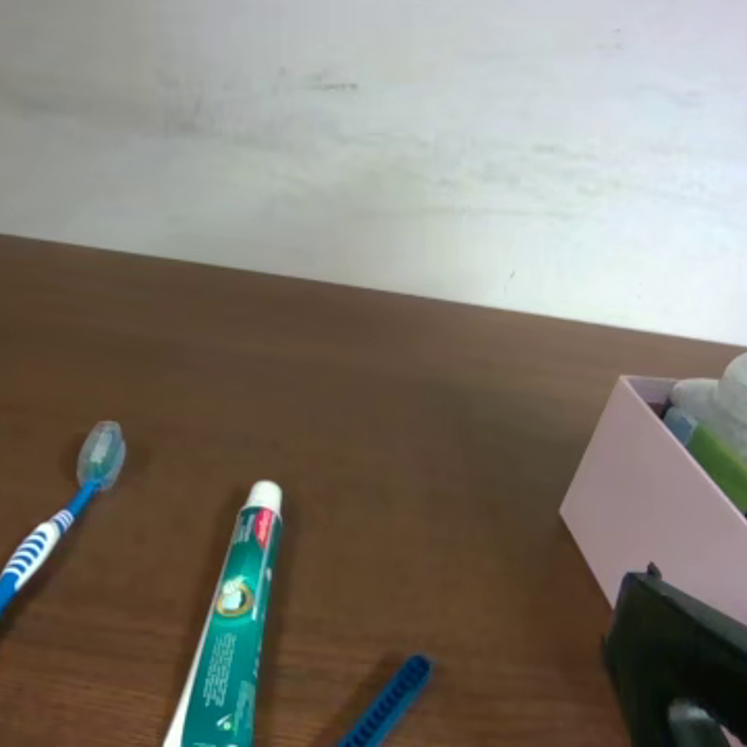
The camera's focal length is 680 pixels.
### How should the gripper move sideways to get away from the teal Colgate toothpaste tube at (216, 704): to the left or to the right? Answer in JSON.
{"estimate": "right"}

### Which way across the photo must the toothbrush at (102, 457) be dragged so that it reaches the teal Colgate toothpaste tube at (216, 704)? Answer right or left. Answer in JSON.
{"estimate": "right"}

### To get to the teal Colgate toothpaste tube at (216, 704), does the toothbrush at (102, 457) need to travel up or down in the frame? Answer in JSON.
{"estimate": "down"}

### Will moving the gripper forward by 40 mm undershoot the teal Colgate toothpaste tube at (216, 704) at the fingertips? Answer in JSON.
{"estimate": true}

